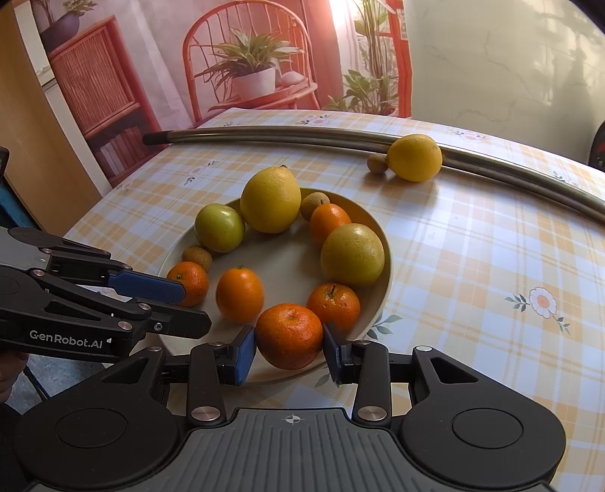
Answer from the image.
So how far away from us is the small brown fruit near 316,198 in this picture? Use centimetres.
About 25.3 centimetres from the camera.

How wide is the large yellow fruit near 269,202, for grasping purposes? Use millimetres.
Looks like 57 millimetres.

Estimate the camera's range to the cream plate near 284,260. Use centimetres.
Estimated at 25.0 centimetres.

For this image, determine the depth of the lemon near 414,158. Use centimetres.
The lemon near 414,158 sits about 26.4 centimetres away.

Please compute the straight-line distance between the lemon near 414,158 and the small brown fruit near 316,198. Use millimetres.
Roughly 121 millimetres in a straight line.

